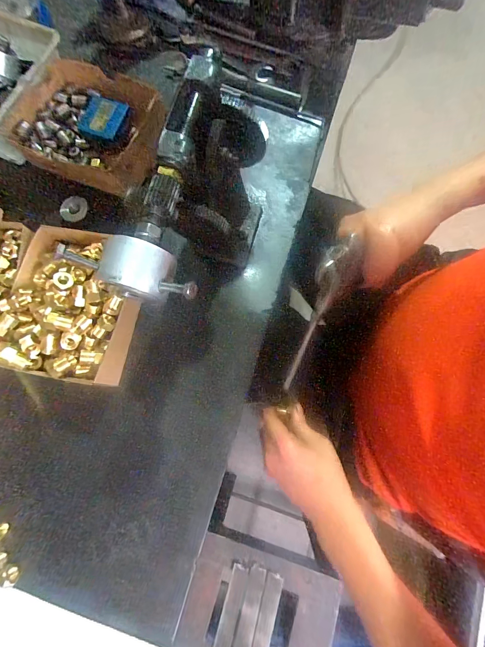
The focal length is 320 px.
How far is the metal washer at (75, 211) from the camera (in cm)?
39.4
